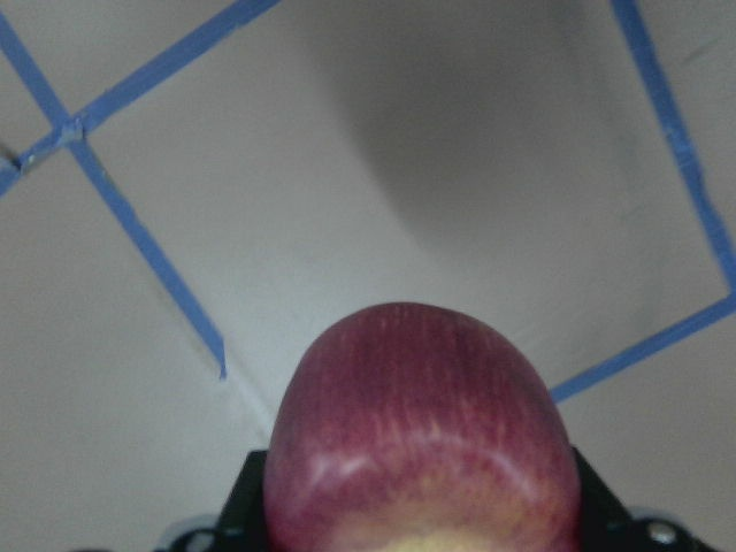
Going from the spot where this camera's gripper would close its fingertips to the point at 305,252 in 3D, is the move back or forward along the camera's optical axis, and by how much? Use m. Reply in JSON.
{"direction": "forward", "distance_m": 0.104}

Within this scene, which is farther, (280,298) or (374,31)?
(280,298)

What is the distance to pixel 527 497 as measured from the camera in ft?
0.395

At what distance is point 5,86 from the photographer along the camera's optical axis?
0.798 ft

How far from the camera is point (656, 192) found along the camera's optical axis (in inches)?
10.04

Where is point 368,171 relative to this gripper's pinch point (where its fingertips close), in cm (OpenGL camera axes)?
(-1.3, 10.7, -9.3)

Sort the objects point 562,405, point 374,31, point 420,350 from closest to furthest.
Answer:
point 420,350, point 374,31, point 562,405

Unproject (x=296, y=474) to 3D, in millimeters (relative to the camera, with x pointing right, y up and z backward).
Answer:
(-17, -46, -124)

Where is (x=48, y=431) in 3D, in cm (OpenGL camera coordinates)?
(-17.8, -8.6, -29.4)

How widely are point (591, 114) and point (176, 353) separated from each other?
23.6 cm

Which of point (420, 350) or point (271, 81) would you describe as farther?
point (271, 81)

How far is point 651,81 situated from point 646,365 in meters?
0.142

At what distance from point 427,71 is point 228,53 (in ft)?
0.293

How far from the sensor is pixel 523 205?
257 millimetres

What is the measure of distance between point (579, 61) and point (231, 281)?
0.193 m

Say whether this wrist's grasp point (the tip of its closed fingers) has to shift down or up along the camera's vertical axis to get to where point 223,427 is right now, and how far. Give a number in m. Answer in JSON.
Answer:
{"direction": "down", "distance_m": 0.025}

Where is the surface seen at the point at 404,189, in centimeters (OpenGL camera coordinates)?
(1.6, 4.1, -25.5)

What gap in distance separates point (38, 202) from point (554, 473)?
0.842 feet

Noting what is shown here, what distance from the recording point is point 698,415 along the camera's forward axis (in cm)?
28.8

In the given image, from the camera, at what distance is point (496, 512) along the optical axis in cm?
12.1

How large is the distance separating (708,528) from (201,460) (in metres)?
0.295

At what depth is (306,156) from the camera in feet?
0.825

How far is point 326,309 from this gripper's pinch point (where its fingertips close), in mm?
124

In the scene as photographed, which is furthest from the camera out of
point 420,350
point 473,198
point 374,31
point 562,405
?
point 562,405

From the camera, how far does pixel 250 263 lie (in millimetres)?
266

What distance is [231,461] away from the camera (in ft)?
0.978
